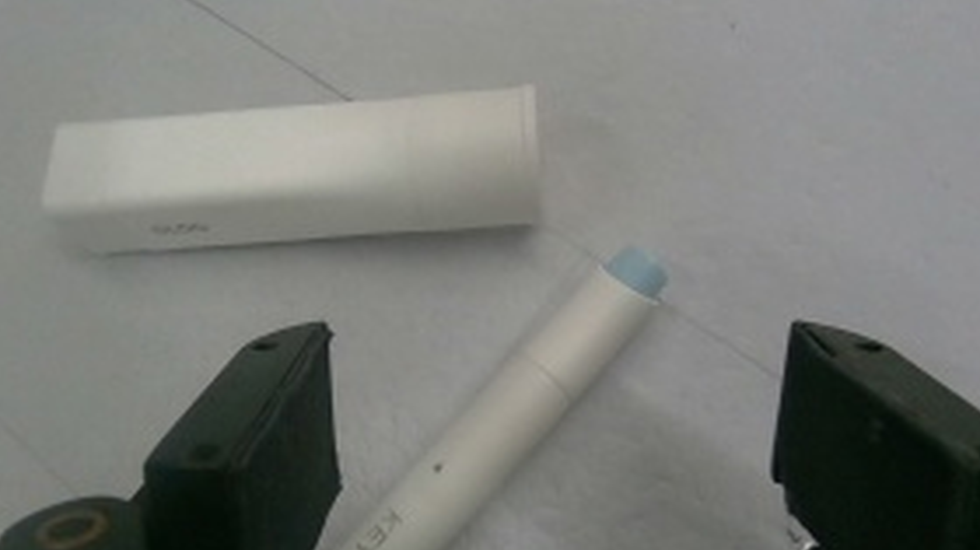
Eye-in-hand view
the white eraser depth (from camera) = 13 centimetres
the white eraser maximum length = 9 centimetres
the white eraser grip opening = 2 centimetres
